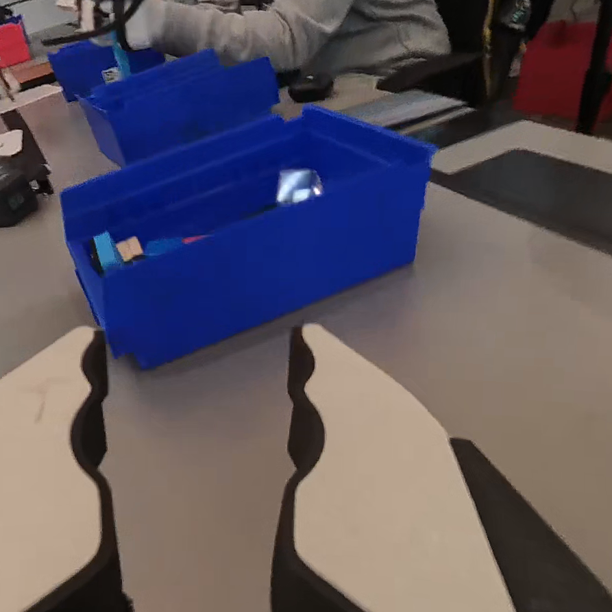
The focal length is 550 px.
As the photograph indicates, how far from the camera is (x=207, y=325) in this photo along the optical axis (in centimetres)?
44.8

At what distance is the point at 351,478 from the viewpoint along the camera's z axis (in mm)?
84

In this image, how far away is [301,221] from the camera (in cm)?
44.3

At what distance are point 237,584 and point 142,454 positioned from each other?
0.125 m

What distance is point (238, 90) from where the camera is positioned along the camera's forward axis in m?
0.931

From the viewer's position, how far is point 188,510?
32.5 centimetres

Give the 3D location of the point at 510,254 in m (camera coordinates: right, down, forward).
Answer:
(0.166, -0.039, 0.530)

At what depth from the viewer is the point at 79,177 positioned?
0.926 m

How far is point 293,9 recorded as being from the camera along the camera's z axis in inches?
44.65

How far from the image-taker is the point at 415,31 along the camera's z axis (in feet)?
4.374

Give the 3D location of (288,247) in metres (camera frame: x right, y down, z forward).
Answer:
(-0.021, -0.044, 0.449)

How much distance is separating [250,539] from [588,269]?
353mm
